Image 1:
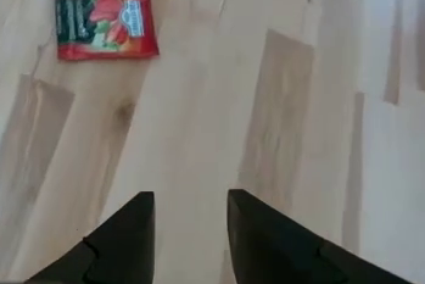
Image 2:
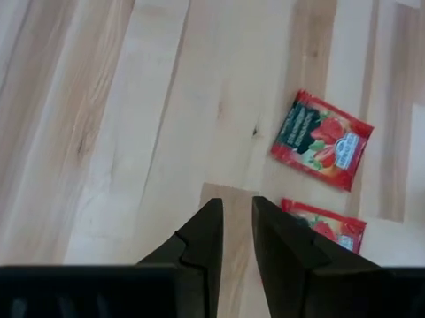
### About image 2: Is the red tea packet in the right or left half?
Right

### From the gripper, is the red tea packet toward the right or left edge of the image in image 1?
Left

